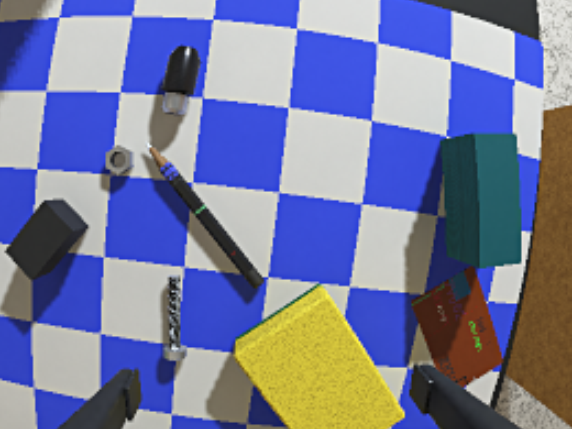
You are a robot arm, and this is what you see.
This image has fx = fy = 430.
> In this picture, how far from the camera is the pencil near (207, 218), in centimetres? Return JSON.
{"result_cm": 26.0}
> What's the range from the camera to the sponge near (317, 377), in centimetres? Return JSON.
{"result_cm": 24.9}
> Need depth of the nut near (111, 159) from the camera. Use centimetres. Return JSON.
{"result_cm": 25.4}
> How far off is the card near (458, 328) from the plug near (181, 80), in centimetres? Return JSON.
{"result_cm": 24.9}
